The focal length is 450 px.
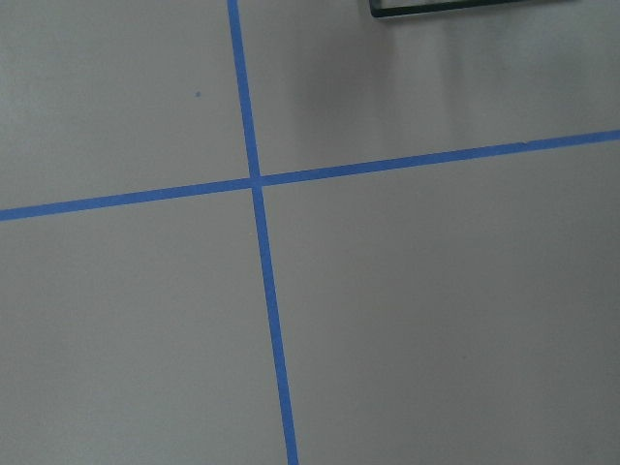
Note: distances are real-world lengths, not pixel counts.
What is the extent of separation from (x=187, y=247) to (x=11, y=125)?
0.667ft

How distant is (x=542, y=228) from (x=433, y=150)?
0.434 ft

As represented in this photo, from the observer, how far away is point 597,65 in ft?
1.483

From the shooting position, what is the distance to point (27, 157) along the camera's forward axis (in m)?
0.425

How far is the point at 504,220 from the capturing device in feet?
1.453

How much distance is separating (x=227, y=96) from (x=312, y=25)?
0.358 feet

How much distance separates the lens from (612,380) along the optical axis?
1.452 ft

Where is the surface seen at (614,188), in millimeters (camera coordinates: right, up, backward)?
(305, 46, -449)

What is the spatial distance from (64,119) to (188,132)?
0.386 ft

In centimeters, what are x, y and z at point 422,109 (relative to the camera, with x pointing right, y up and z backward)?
(11.1, 12.3, -44.3)

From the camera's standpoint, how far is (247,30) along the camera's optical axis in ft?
1.435

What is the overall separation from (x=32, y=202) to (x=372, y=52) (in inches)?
14.03

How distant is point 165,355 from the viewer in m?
0.424

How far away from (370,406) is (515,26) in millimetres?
402

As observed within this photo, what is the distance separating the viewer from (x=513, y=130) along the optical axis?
446 mm

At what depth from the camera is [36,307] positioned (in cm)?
42.0

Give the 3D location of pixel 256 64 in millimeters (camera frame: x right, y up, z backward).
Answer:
(-52, 165, -437)

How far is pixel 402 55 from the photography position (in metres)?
0.443
